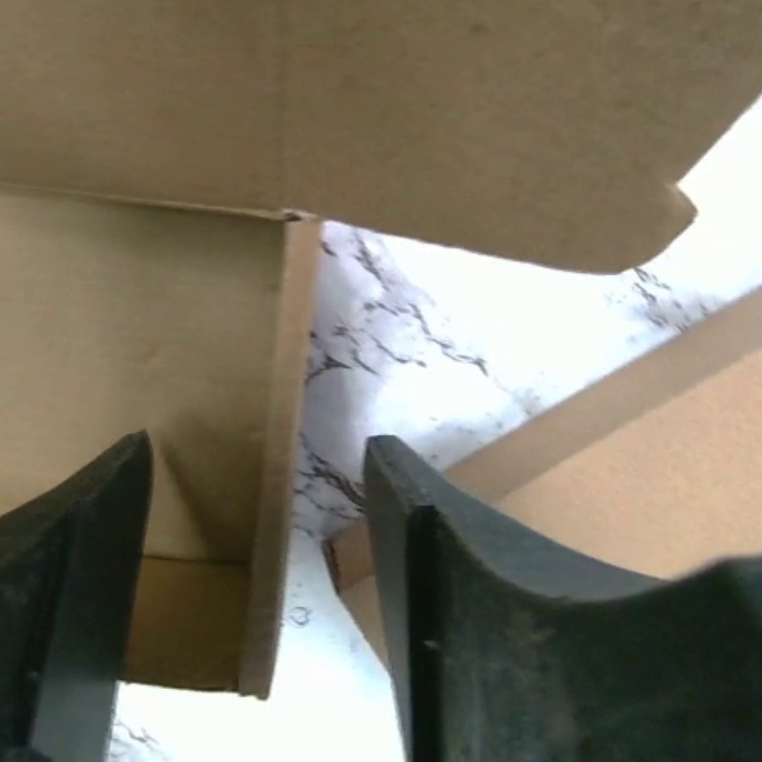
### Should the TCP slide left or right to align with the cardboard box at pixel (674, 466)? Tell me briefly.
To line up with the cardboard box at pixel (674, 466), the gripper must shift right.

